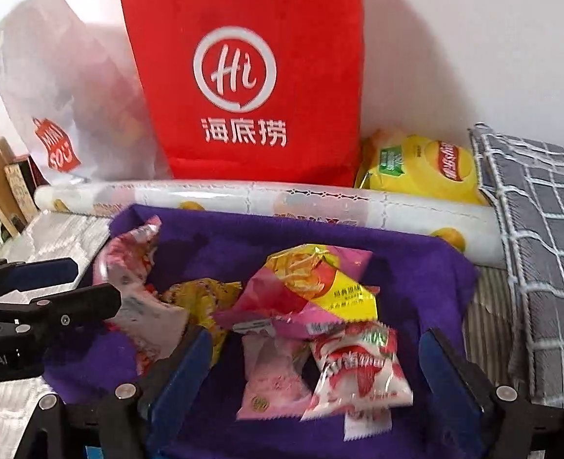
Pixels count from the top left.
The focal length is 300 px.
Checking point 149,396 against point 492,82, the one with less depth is point 149,396.
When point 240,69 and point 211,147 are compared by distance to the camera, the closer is point 240,69.
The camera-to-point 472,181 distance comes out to 287 millimeters.
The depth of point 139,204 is 305 millimeters.
